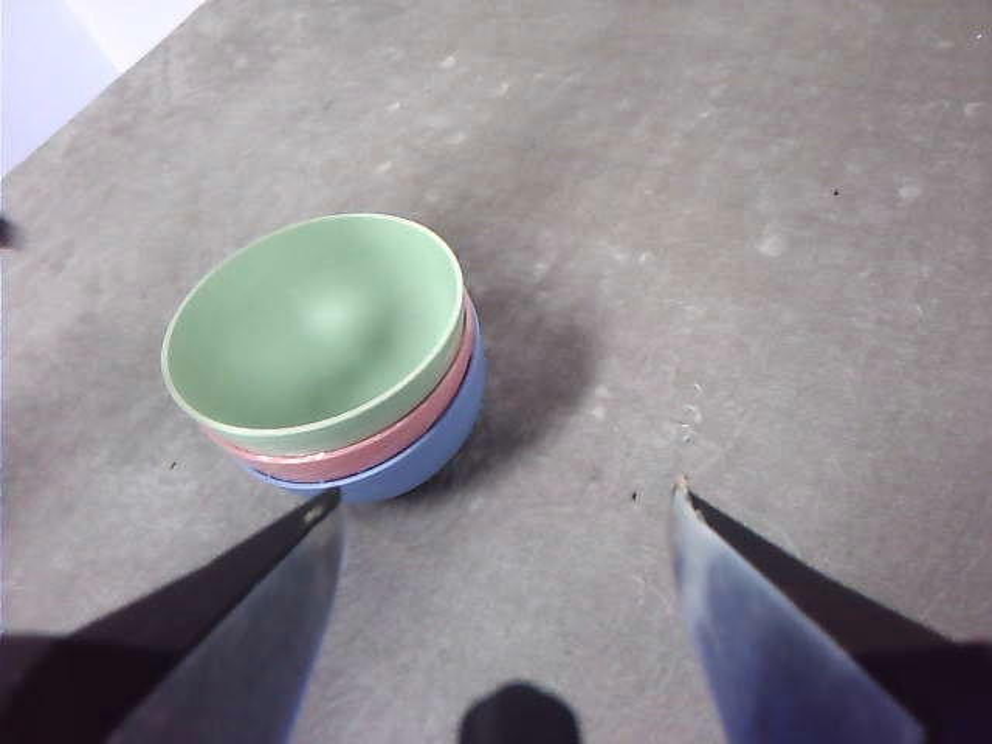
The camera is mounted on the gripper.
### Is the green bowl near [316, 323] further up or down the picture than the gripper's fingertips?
up

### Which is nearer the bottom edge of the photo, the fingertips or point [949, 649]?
point [949, 649]

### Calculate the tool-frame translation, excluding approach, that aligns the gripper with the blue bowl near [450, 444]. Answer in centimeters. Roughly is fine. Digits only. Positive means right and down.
[-3, 10]

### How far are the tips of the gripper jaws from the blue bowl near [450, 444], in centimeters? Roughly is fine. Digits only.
23

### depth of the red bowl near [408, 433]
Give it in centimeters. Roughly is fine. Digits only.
33

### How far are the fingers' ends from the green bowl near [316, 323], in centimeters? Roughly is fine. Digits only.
32

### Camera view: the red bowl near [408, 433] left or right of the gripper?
left

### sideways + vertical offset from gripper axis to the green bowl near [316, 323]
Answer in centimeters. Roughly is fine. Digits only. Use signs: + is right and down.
[-12, 6]

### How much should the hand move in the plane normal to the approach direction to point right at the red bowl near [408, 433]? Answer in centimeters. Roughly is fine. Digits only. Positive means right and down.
[-5, 8]

